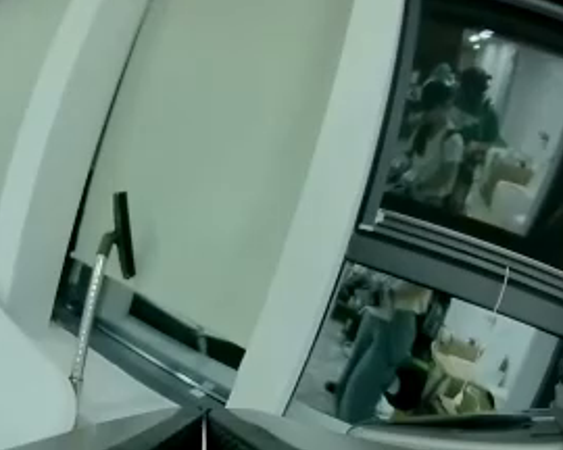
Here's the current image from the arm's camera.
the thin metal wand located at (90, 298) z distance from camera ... 27.9 in
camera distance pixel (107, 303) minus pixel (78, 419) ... 24.1 in
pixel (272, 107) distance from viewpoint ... 32.9 in
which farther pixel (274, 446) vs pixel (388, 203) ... pixel (388, 203)
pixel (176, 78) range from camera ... 37.0 in
